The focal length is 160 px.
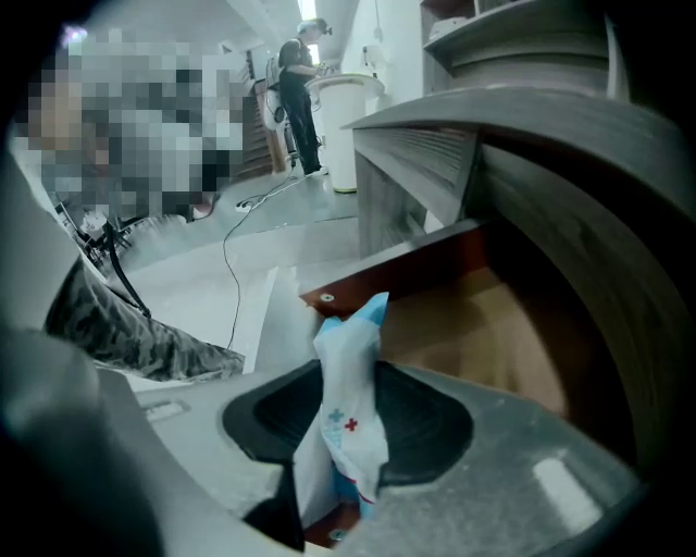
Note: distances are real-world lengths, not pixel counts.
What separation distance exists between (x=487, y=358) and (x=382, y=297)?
0.098 m

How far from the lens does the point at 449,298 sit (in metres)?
0.135

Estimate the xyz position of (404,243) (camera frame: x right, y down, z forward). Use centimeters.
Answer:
(4.3, -2.9, 12.5)

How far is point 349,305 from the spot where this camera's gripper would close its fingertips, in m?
0.070

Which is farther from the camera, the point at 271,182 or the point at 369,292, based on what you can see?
the point at 271,182

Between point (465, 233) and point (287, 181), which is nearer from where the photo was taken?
point (465, 233)

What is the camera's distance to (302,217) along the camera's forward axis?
905 mm

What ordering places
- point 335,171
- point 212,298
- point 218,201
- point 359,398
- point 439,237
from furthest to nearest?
point 218,201, point 335,171, point 212,298, point 439,237, point 359,398

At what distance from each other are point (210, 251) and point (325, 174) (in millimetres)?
1249

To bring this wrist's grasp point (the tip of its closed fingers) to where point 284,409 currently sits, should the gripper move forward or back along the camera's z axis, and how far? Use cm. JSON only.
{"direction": "back", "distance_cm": 4.7}

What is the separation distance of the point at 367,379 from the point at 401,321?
0.229ft

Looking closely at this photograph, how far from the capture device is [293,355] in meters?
0.127

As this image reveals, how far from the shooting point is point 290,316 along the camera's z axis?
139 millimetres

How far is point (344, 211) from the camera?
912 millimetres

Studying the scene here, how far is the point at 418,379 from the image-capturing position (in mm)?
67

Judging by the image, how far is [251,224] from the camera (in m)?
0.903

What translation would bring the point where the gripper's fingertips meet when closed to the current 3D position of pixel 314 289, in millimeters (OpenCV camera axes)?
(-25, -43, 43)

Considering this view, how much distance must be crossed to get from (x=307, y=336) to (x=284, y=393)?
92 mm

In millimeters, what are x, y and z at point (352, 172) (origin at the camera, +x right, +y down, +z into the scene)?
(23, -750, 1028)

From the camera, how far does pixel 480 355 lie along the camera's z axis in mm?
100

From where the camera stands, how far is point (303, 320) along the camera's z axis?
15.3 cm

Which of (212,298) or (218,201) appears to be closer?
(212,298)

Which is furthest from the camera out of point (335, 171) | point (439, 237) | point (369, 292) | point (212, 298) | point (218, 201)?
point (218, 201)

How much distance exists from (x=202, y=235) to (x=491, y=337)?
4.651 feet

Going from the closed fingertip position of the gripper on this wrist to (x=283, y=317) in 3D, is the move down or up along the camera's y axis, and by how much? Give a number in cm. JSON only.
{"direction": "up", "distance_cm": 2.1}

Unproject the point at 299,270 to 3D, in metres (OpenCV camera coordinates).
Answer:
(-0.313, -0.055, 0.995)

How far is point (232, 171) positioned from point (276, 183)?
1266mm
